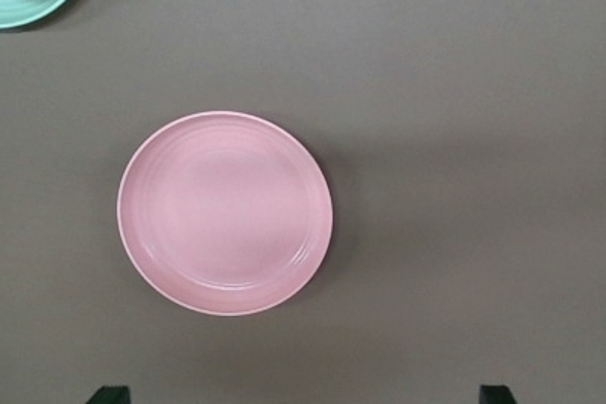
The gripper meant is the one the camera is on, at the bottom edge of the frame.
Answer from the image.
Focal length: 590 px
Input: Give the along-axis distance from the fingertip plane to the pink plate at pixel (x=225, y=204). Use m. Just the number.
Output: 0.399
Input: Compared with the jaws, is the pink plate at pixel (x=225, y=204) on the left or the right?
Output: left
